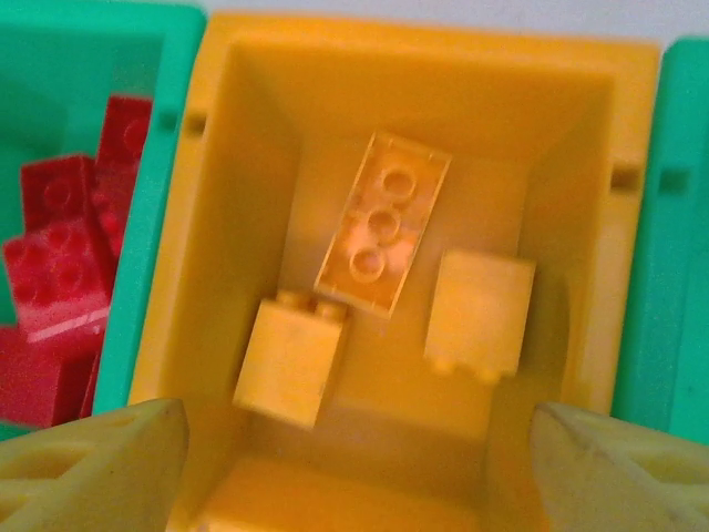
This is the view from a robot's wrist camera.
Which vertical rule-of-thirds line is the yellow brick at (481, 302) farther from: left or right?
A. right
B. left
B
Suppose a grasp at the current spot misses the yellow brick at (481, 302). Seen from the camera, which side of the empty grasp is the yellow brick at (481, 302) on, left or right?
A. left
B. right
B
